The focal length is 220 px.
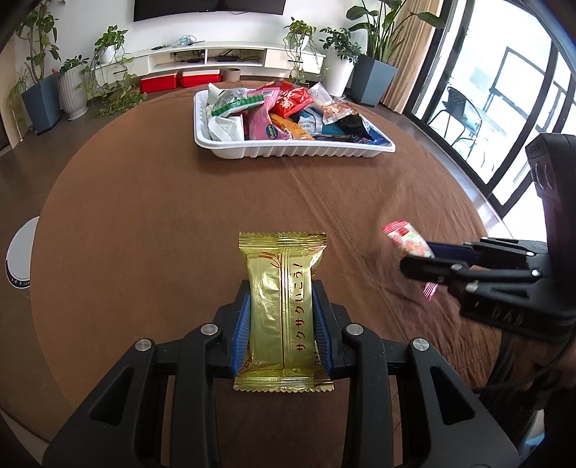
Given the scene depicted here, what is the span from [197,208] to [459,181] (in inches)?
84.38

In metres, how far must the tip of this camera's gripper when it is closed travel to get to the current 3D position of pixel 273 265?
0.027

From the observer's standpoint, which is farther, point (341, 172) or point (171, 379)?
point (341, 172)

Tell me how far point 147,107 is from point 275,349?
16.26 inches

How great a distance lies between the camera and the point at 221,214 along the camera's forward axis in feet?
0.606

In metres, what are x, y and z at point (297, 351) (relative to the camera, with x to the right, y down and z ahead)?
(0.007, 0.056, 0.093)

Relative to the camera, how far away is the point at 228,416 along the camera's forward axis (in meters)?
0.095

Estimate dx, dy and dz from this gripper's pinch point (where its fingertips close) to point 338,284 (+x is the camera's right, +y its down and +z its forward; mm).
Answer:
(43, 6, 31)

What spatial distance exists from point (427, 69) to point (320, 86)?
2.564 metres

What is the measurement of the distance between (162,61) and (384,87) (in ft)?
6.906

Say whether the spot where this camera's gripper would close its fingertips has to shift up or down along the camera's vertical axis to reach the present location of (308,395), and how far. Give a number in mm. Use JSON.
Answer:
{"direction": "down", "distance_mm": 67}

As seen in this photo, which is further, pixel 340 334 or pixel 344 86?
pixel 344 86

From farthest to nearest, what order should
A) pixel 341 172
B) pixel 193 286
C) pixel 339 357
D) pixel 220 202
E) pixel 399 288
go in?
pixel 341 172
pixel 220 202
pixel 399 288
pixel 193 286
pixel 339 357

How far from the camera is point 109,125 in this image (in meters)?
0.258

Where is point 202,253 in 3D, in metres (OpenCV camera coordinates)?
(-0.059, 0.017, 0.160)

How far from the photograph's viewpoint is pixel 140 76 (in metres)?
1.166

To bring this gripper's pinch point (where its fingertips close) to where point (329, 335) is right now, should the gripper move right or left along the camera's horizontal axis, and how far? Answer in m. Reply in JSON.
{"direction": "right", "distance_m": 0.018}

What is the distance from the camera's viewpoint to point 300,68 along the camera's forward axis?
150.8cm

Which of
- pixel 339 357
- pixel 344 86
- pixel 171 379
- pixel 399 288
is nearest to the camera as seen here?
pixel 339 357

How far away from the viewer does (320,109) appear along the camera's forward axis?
0.270m

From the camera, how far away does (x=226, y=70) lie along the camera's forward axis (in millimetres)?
1483

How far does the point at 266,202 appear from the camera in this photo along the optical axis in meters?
0.201

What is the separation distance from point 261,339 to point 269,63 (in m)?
1.942

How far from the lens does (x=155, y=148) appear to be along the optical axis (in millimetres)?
229

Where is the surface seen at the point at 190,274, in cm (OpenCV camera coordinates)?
(-6.5, 3.1, 14.8)

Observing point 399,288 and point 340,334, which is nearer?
point 340,334

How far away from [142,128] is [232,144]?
7.00 inches
